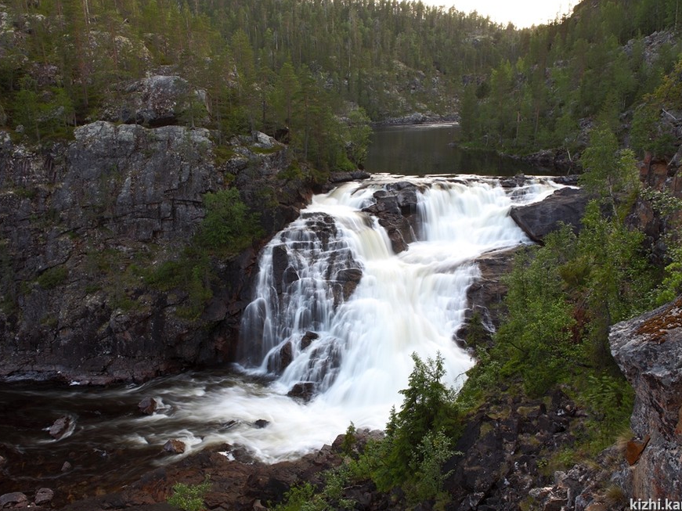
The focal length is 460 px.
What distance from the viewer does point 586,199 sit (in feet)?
114

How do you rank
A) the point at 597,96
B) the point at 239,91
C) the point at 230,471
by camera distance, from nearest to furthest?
the point at 230,471, the point at 239,91, the point at 597,96

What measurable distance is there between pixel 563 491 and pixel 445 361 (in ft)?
49.9

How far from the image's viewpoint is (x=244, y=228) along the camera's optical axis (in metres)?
33.5

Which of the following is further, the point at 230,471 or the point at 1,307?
the point at 1,307

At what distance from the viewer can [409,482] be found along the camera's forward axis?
1345 cm

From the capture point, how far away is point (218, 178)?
34.8 m

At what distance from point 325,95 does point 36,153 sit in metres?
26.0

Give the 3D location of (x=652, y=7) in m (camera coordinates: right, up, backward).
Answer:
(53.59, 42.71, -79.22)

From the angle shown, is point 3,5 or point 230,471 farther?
point 3,5

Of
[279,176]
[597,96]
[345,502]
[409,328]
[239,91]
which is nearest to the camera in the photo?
[345,502]

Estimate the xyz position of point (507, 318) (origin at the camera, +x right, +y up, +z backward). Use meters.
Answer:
(6.28, -2.39, -17.42)

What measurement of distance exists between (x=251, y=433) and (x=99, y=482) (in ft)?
21.8

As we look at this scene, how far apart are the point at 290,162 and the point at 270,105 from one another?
881 centimetres

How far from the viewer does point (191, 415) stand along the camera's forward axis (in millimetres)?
24752

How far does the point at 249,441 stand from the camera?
21979mm

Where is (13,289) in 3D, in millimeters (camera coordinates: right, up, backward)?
(-23111, -2371, -32688)

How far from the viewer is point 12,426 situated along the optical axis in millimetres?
24119

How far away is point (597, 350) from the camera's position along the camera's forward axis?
12509mm

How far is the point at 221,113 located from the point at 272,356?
24003 mm

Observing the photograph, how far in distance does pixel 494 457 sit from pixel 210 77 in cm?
3953

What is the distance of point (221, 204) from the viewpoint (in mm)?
33132
